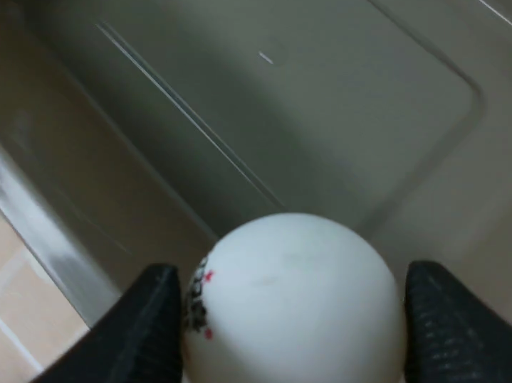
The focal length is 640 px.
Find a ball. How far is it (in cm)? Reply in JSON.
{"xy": [293, 308], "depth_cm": 9.8}
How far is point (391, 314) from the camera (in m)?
0.103
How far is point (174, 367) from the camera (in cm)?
10.7
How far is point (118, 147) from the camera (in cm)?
28.8
